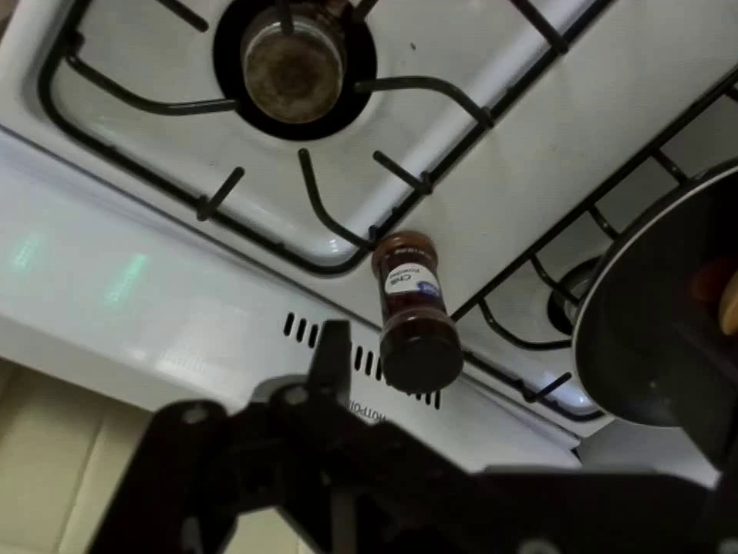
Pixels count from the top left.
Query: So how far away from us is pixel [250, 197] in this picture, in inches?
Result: 15.7 inches
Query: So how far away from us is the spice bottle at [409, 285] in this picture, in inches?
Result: 14.3 inches
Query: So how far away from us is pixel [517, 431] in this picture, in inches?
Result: 21.2 inches
